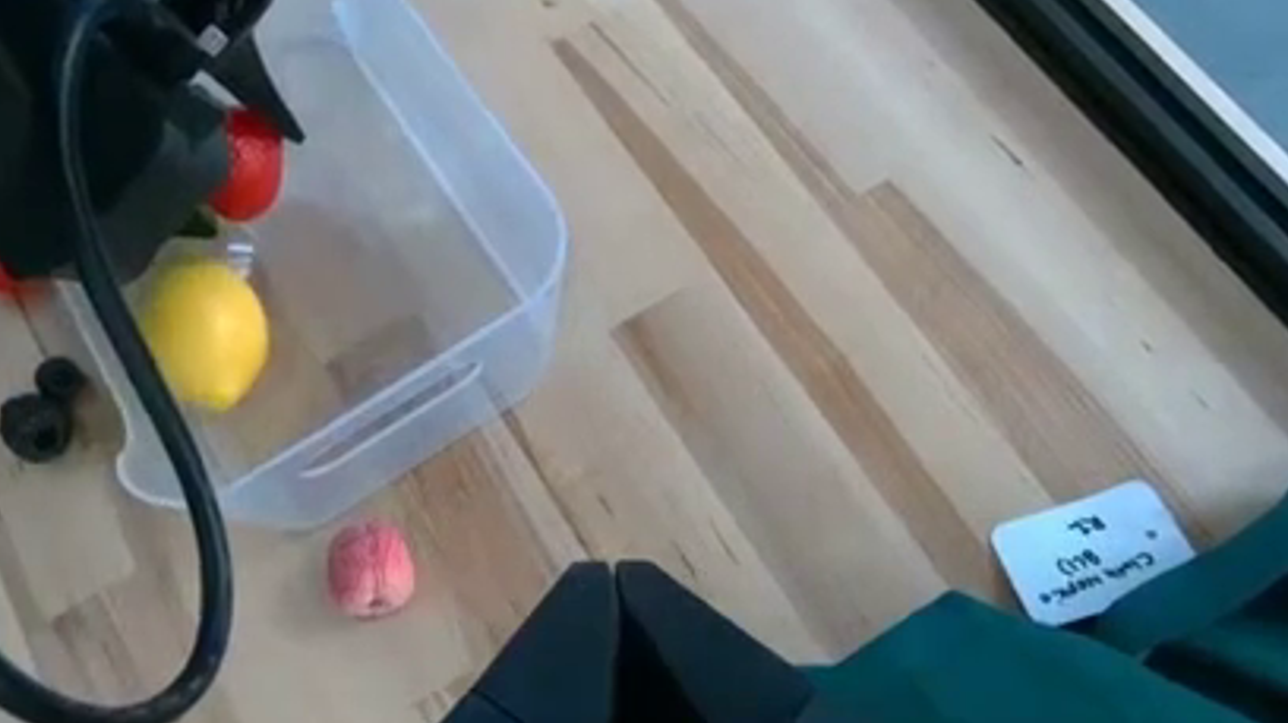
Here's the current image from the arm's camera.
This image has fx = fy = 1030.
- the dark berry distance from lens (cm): 36.3
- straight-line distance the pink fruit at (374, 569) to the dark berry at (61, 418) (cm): 13.0
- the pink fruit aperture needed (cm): 2.8
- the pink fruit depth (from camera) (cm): 33.0
